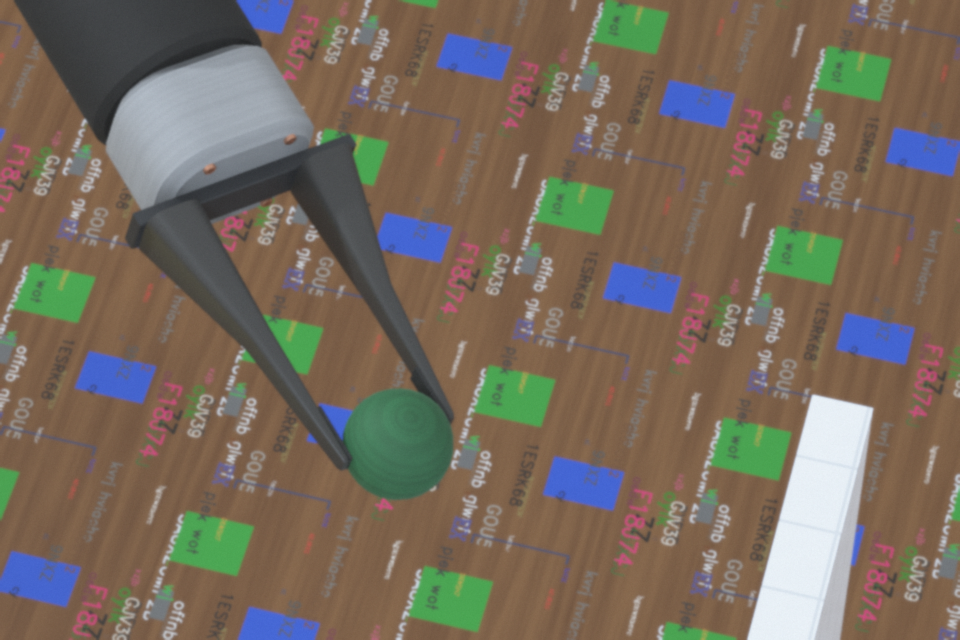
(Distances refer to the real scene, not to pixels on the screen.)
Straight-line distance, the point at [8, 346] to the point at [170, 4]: 1.22 m.
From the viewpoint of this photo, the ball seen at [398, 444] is 1.42 m away.
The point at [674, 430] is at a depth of 2.63 m.
